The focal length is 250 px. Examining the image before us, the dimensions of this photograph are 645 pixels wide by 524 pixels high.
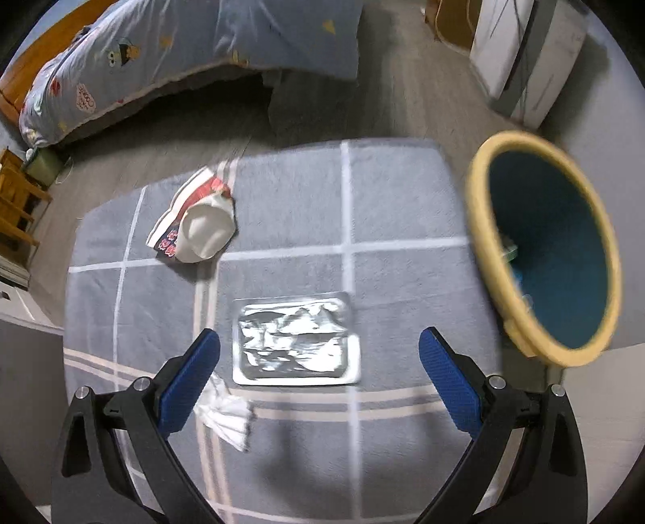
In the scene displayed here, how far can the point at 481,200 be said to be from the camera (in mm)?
165

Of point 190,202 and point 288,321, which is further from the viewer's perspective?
point 190,202

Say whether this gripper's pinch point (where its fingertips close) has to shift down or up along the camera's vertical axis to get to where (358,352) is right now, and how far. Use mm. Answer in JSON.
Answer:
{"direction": "down", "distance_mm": 29}

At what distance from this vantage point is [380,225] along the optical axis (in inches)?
7.98

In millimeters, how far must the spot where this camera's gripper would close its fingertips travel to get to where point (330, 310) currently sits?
52

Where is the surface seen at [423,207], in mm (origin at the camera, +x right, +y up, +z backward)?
(92, 50, -203)

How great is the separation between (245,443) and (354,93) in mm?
801

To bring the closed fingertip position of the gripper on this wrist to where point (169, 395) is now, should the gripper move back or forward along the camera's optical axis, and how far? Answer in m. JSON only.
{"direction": "back", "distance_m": 0.067}

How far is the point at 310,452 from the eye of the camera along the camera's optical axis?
0.151 metres

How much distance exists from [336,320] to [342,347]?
20 millimetres

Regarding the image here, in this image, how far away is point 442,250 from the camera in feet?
0.618

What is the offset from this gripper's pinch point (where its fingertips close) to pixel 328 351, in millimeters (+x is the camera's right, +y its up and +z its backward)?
(5, -26, -40)

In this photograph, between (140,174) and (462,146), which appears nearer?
(462,146)

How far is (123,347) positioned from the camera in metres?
0.190

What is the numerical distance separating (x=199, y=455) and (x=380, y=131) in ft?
2.237

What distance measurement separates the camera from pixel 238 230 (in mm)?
217

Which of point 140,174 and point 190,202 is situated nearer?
point 190,202

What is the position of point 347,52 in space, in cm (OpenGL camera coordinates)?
(5.4, 40.5, -34.3)

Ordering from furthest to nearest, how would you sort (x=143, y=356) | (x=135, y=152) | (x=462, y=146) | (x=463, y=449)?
(x=135, y=152) > (x=462, y=146) > (x=143, y=356) > (x=463, y=449)

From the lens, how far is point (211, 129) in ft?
1.959

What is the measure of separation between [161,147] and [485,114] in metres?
1.043

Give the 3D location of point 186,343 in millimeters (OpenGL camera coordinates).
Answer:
(-118, -71, -189)

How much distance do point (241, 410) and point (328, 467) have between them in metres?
0.083

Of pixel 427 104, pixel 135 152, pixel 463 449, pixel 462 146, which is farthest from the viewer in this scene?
pixel 135 152

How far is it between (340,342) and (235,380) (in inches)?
3.55

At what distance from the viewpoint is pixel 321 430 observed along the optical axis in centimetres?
15.7

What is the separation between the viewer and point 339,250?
0.200m
